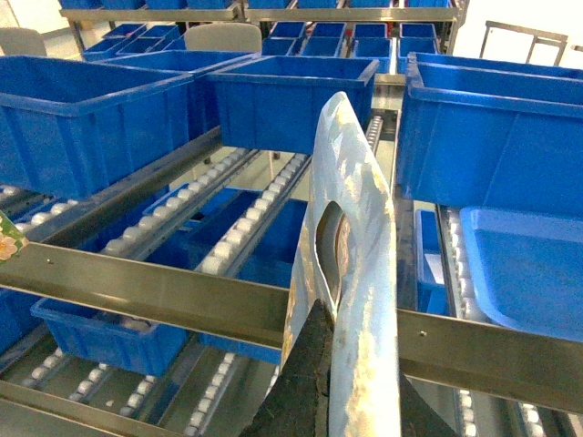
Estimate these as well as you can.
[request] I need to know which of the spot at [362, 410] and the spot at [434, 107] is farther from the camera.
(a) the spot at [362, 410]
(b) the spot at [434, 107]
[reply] b
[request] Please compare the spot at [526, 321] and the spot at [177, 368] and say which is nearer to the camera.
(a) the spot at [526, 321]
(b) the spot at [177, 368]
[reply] a
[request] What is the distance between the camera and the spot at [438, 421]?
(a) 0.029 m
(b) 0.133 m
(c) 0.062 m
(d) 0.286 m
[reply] c
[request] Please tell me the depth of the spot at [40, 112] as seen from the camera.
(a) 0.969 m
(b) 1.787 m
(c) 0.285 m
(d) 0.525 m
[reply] d
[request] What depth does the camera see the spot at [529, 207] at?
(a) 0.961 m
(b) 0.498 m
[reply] b
